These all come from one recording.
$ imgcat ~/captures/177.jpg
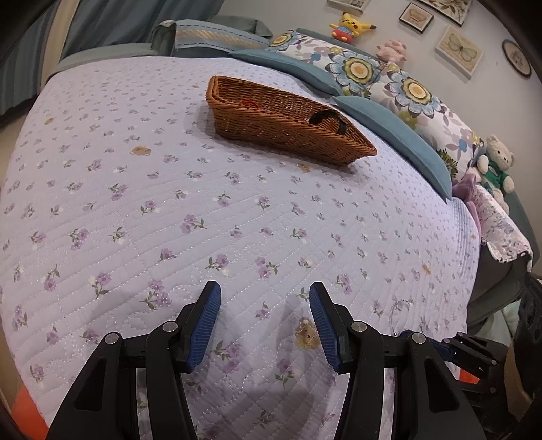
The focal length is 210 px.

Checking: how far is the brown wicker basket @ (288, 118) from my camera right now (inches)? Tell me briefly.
Depth: 9.4 in.

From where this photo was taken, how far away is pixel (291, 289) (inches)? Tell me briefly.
Depth: 5.8 in.

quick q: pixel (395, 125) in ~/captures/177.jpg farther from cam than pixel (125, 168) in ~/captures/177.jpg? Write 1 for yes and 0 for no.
1

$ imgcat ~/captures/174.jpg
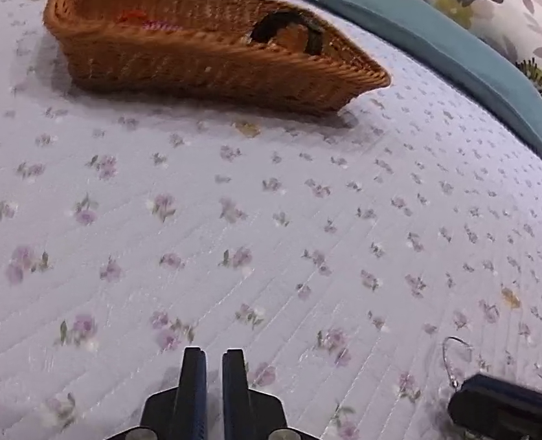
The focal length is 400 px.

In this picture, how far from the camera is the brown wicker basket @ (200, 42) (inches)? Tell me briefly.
It's about 9.5 in away.

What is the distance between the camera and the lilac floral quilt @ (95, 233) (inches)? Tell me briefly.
6.4 in or so.

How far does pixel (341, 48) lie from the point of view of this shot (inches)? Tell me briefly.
15.3 in, roughly.

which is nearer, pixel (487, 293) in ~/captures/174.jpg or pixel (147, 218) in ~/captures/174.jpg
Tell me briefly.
It's pixel (147, 218) in ~/captures/174.jpg.

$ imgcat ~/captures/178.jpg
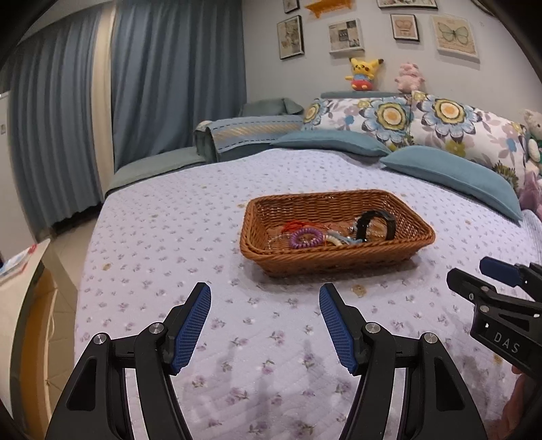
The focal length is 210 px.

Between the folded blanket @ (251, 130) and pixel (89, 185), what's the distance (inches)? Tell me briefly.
About 66.8 in apart.

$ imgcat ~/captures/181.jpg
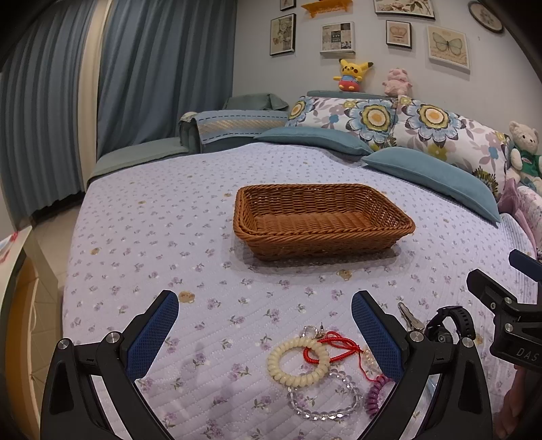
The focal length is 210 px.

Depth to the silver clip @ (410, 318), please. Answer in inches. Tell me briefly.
The silver clip @ (410, 318) sits about 7.8 in away.

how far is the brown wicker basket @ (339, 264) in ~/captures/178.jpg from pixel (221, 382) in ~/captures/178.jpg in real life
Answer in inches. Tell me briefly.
Straight line: 8.1 in.

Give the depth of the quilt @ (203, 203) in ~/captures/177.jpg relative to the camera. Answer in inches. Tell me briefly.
6.7 in, roughly.

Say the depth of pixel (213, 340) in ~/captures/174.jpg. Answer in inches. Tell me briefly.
Depth: 5.9 in.

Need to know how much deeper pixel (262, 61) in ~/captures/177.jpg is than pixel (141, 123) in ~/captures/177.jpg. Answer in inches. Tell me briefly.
About 23.1 in further away.

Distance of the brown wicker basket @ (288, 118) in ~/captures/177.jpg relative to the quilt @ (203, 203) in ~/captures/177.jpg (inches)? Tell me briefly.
Estimated: 6.3 in.

